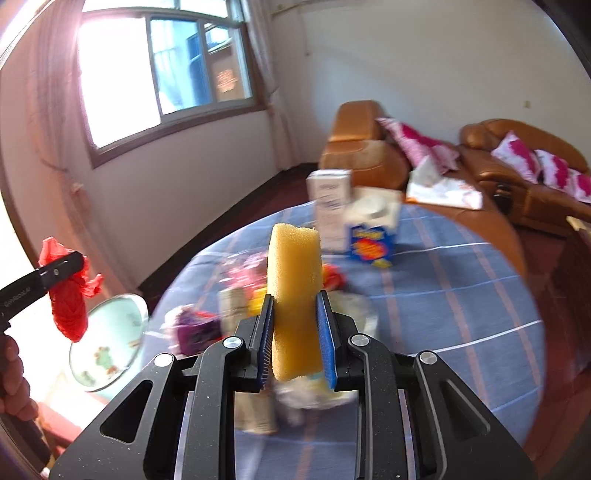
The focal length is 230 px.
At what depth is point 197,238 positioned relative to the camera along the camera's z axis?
1589 mm

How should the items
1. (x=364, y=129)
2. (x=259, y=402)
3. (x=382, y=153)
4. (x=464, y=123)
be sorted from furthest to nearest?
(x=464, y=123), (x=364, y=129), (x=382, y=153), (x=259, y=402)

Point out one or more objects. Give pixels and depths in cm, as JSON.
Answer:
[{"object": "upright yellow foam sponge block", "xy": [294, 295], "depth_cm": 12.0}]

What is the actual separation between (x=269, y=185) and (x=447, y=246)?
2183mm

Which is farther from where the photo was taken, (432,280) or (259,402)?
(432,280)

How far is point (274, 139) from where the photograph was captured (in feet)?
7.679

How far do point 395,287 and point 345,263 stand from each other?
91mm

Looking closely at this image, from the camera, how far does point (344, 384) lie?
0.063 metres

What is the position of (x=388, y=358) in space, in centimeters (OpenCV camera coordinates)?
(3.2, 3.8, 6.3)

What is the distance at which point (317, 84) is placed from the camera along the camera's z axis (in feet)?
6.782

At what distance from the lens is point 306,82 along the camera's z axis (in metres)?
2.085

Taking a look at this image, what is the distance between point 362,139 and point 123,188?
1.369 m

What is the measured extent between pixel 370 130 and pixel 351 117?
0.202m

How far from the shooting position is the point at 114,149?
0.890 m

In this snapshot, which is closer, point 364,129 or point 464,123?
point 364,129

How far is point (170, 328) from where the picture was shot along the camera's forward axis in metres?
0.218

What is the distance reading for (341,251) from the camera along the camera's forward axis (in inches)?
14.69

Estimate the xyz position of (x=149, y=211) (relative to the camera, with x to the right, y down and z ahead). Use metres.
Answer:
(-0.878, -0.189, 1.195)
